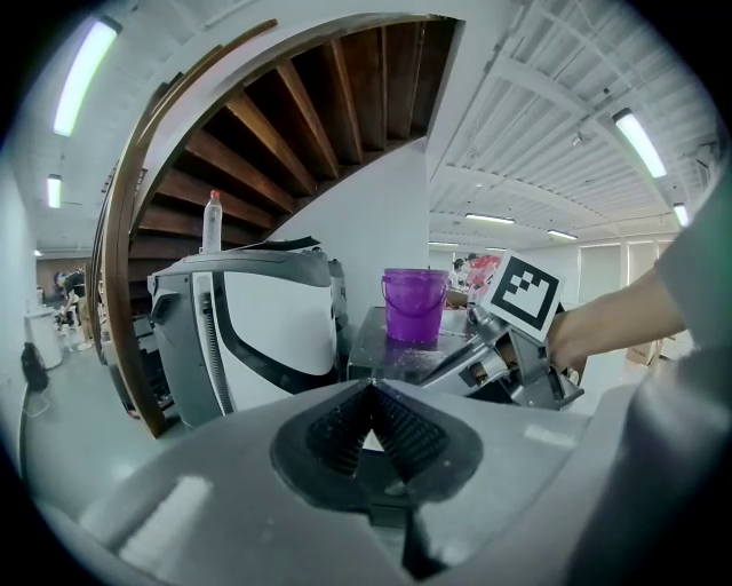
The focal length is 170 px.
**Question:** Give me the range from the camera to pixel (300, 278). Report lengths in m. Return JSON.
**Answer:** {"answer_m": 0.453}

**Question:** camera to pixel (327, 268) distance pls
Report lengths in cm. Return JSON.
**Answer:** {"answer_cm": 64.0}

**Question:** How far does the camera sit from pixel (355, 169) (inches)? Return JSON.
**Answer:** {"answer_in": 56.9}

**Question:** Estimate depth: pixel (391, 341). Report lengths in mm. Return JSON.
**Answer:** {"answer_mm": 375}

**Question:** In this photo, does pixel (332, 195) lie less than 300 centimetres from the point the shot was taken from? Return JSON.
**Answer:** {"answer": true}

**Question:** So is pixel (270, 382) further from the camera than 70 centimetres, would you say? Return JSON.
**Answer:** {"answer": false}

